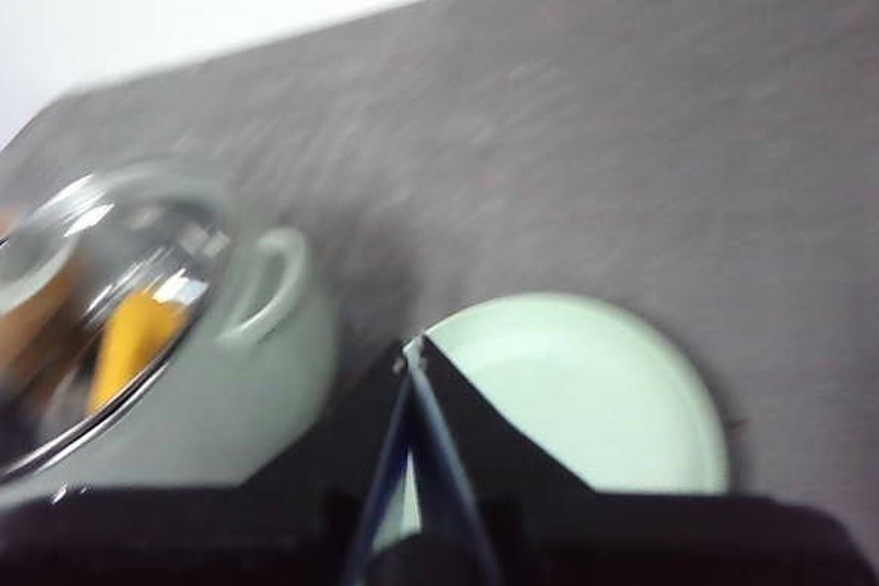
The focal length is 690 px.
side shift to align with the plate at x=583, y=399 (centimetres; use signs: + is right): +9.3
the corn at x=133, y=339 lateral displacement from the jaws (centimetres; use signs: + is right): -17.9
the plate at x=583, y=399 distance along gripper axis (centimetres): 19.8
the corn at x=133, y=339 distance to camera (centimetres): 44.6
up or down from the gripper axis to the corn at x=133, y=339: down
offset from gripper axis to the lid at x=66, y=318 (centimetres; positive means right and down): [-24.5, +16.9]
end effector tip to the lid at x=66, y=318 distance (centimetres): 43.6
